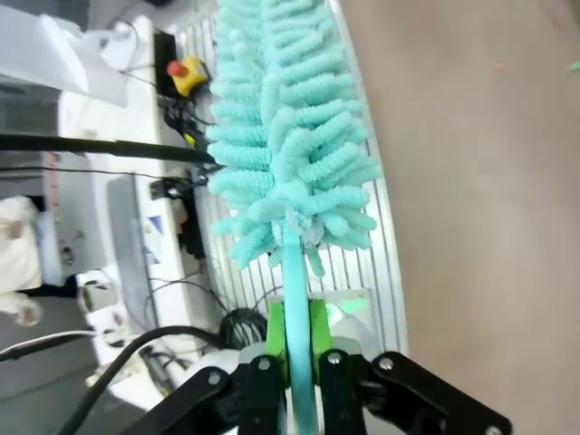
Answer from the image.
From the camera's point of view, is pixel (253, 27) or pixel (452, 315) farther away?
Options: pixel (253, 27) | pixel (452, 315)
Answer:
pixel (452, 315)
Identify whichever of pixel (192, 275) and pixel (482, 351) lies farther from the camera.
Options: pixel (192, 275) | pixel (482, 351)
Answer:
pixel (192, 275)
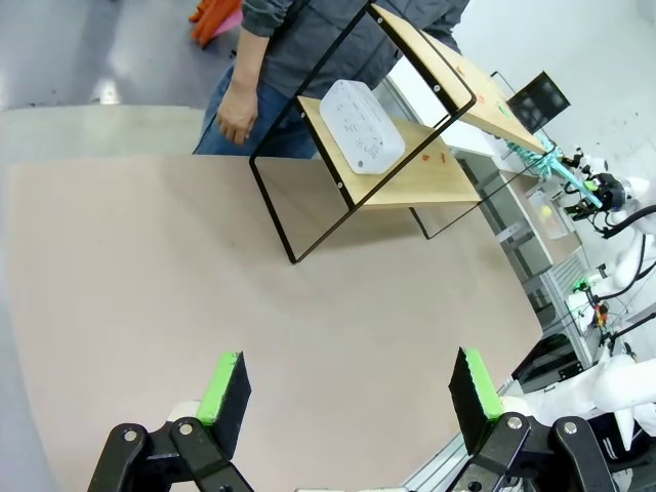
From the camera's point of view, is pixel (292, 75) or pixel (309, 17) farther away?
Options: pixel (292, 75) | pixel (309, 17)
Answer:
pixel (292, 75)
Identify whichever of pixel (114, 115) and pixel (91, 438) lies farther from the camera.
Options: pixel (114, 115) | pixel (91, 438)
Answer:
pixel (114, 115)
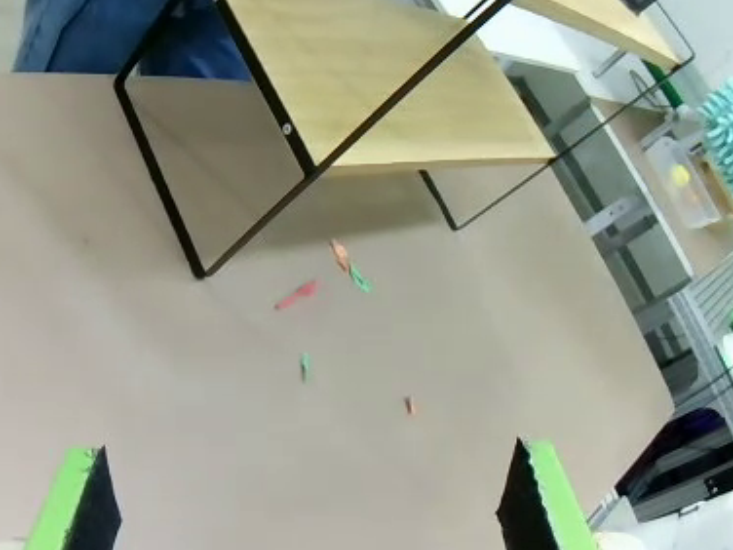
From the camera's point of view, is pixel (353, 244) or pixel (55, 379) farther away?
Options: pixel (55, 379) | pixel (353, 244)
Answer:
pixel (353, 244)
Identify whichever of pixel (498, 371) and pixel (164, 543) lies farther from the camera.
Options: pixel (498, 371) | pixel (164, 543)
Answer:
pixel (498, 371)
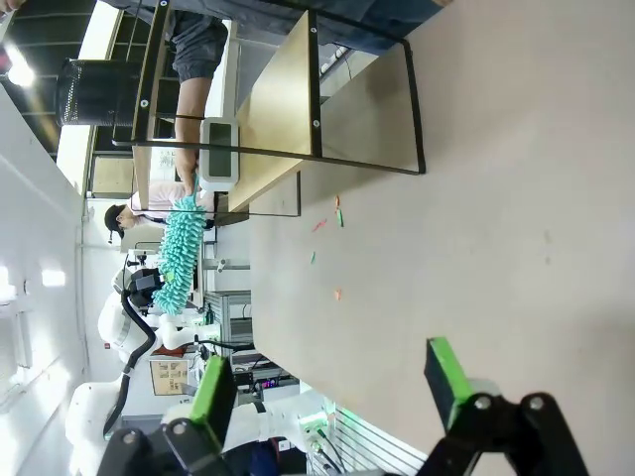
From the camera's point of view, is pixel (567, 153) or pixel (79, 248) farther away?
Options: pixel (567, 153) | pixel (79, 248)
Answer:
pixel (79, 248)
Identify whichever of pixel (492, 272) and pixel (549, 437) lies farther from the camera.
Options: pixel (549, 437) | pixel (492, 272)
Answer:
pixel (492, 272)
